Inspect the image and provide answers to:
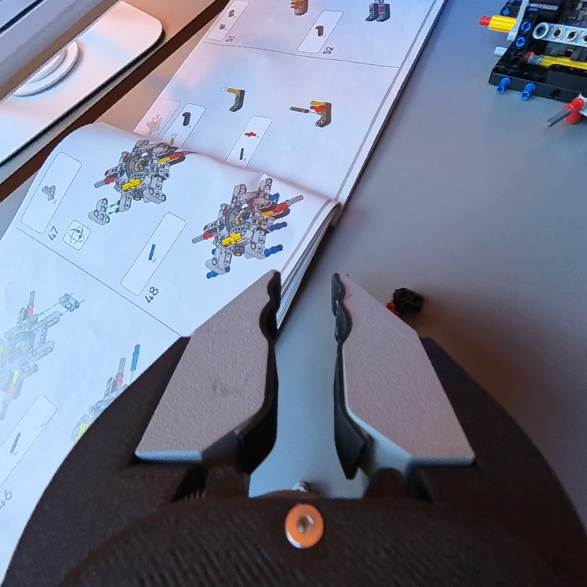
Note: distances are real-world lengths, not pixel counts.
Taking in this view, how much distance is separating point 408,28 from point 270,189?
18.4cm

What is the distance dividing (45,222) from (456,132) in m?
0.283

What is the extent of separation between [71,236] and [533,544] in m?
0.265

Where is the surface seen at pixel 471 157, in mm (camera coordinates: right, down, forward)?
(115, -86, 202)

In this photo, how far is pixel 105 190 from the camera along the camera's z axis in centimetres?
22.1

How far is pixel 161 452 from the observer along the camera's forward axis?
0.211 feet

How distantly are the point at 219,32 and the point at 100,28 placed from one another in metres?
0.144

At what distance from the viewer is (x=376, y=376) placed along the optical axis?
79 millimetres

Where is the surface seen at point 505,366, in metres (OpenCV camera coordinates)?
(0.106, 0.037, 0.151)

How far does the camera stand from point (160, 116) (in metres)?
0.272

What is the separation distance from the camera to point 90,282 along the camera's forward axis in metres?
0.211

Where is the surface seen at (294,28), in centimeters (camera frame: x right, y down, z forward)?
(0.2, -22.7, 28.4)

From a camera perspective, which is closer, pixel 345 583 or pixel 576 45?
pixel 345 583

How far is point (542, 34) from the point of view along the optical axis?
189 millimetres

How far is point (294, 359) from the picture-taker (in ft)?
0.574

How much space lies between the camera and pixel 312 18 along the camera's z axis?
28.4 centimetres

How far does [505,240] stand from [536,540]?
0.547ft

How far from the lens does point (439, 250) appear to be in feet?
0.597

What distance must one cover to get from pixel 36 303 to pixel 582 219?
1.096ft
